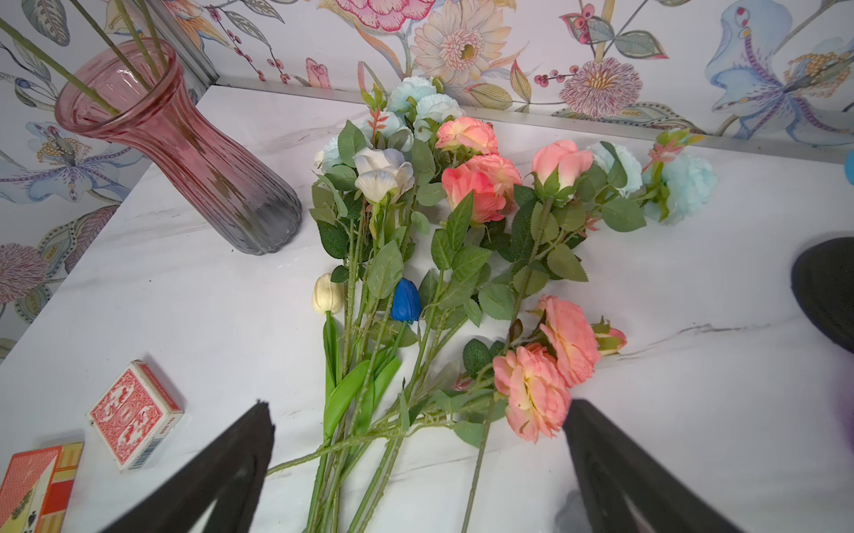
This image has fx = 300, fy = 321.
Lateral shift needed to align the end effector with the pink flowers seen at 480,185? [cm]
It comes to 6.0 cm to the right.
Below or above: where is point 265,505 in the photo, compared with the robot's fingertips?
Point 265,505 appears below the robot's fingertips in the photo.
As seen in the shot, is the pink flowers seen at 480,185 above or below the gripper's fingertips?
In the shot, the pink flowers seen at 480,185 is above the gripper's fingertips.
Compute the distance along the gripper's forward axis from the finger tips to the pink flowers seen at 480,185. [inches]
9.1 in forward.
